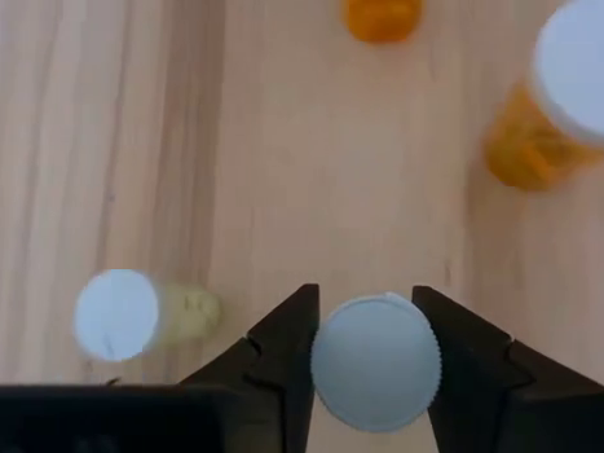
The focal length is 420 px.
Query: The small bottle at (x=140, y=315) is the target. Which way does the white cap at (x=375, y=353) have to move in the image to reach it, right or left?
Result: left
Query: Is the small bottle narrow enough for the fingers, given they open to 1.9 inches?
Result: yep
Query: Is the white cap at (x=375, y=353) too wide for gripper fingers that max out at 0.44 inches?
Result: yep
